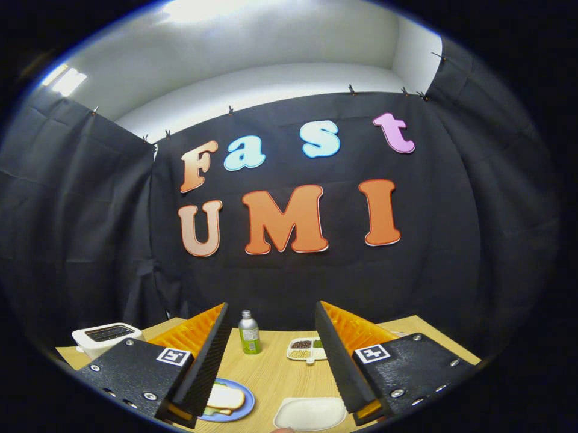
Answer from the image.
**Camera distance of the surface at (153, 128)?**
Estimated at 169.4 cm.

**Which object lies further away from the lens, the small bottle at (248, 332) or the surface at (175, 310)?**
The surface at (175, 310), I'd say.

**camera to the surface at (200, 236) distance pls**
It's about 97.0 cm away.

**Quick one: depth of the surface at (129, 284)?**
81.3 cm, roughly.

